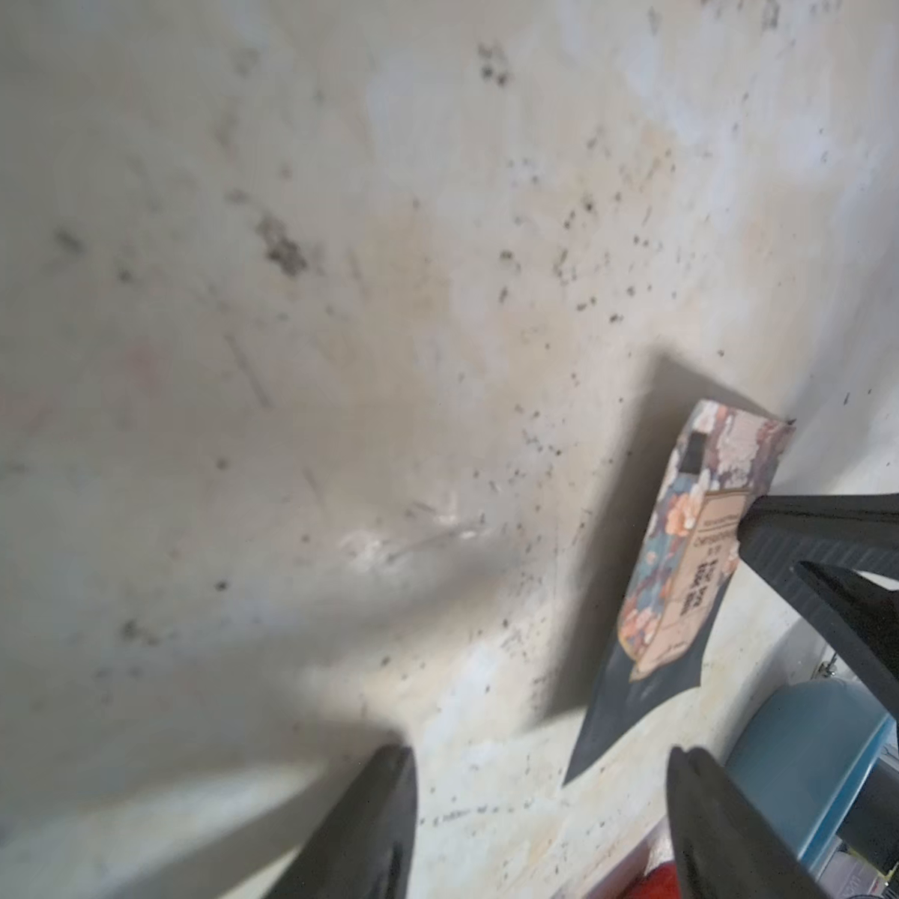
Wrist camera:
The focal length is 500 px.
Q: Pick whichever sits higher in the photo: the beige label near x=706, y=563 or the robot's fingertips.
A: the beige label near x=706, y=563
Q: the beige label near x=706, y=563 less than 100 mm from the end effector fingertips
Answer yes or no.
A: yes
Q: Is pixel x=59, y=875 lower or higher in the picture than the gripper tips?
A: lower
